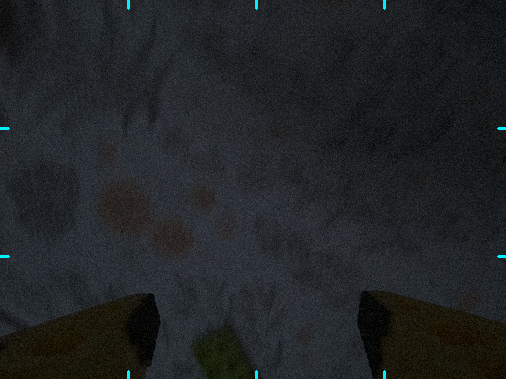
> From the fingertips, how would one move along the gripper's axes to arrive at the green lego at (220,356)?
For the tool tip to get to the green lego at (220,356), move it 2.5 cm left, 13.2 cm down and 8.0 cm forward.
